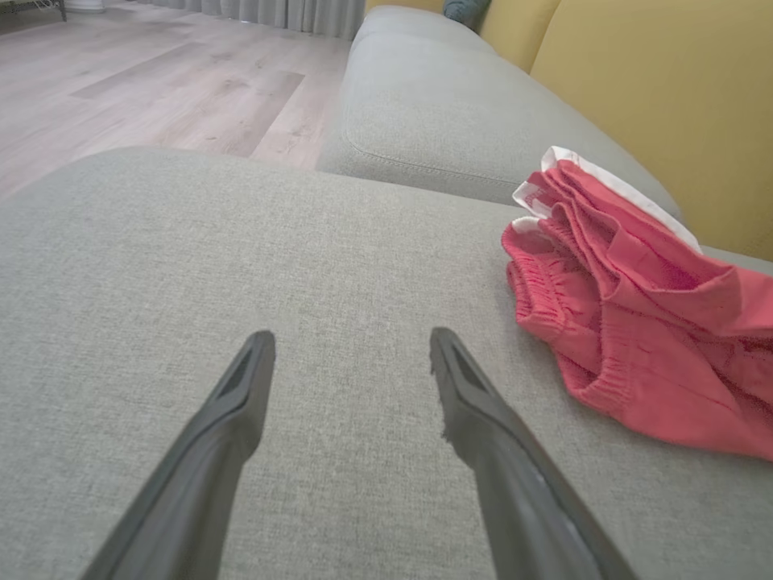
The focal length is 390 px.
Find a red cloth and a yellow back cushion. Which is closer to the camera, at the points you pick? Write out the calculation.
Red cloth: at (688, 343), depth ≈ 17.2 cm
Yellow back cushion: at (717, 81), depth ≈ 59.4 cm
Compare the depths: 17.2 < 59.4
Closer: red cloth
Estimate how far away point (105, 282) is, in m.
0.215
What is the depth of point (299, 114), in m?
1.598
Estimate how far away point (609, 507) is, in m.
0.159
